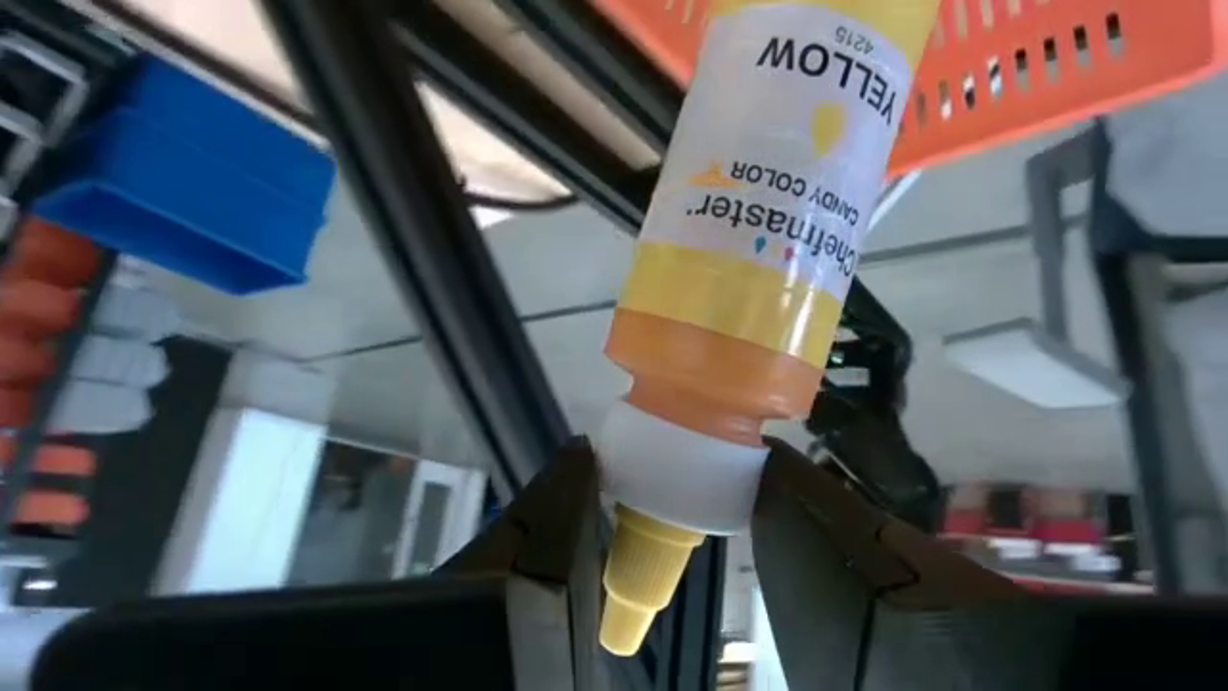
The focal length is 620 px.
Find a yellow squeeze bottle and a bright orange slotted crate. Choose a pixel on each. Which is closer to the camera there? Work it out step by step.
Yellow squeeze bottle: pixel (732, 304), depth ≈ 9.7 cm
Bright orange slotted crate: pixel (1033, 64), depth ≈ 18.4 cm
Comparison: 9.7 < 18.4
Closer to the camera: yellow squeeze bottle
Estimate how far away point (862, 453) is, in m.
0.427
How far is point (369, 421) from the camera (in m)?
4.309
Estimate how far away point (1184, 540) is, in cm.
55.8
